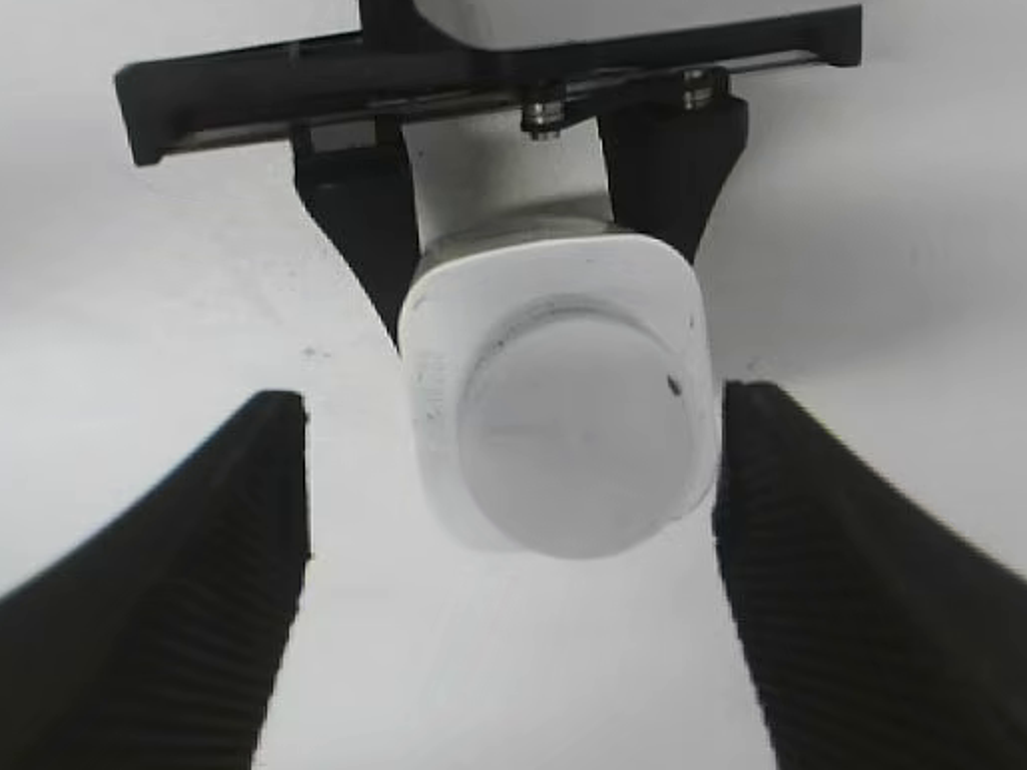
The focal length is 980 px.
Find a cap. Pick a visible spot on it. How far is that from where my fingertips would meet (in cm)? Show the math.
Where the fingertips would meet: pixel (517, 460), depth ≈ 12.1 cm
Cap: pixel (569, 427), depth ≈ 14.7 cm
Ahead = object depth - fingertip depth = 14.7 - 12.1 = 2.6 cm
Right of the fingertips ≈ 0.7 cm
Down from the fingertips ≈ 0.1 cm
Straight-line distance = sqrt(ahead^2 + right^2 + down^2) = sqrt(2.6^2 + 0.7^2 + 0.1^2) = 2.7 cm
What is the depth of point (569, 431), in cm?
14.7
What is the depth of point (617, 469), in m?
0.15
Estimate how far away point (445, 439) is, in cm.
17.0
